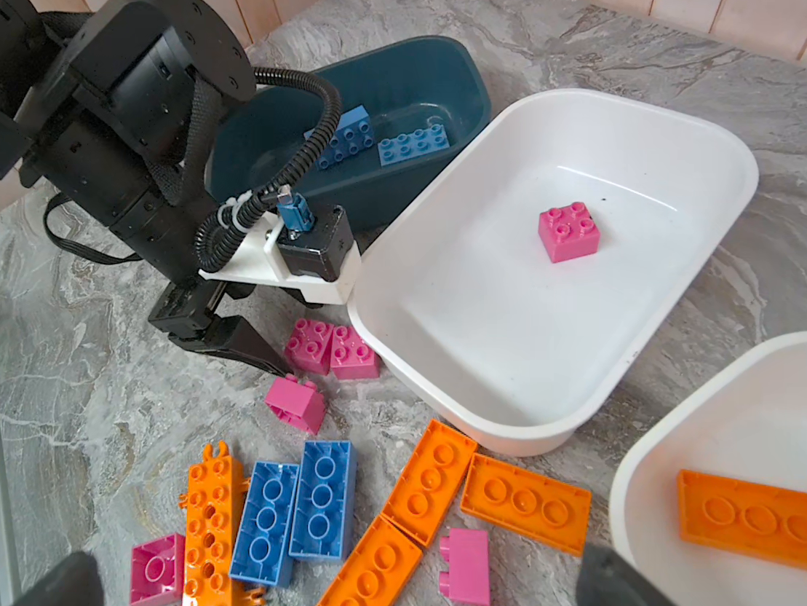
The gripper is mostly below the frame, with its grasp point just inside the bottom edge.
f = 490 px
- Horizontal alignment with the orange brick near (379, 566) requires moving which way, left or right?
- Right.
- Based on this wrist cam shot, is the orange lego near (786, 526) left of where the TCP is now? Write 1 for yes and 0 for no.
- 0
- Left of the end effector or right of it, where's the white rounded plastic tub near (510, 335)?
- Right.
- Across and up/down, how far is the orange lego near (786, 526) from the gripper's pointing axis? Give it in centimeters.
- Right: 21.7cm / down: 10.7cm.
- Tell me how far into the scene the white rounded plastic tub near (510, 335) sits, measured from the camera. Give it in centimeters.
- 33.7cm.
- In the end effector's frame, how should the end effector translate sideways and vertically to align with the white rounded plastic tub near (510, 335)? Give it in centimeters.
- Right: 12.5cm / down: 8.6cm.
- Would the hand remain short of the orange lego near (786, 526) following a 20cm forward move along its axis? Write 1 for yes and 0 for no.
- 0
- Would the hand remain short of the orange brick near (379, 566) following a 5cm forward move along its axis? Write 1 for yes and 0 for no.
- 1
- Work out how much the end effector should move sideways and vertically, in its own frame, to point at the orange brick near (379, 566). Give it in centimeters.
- Right: 2.8cm / down: 16.2cm.
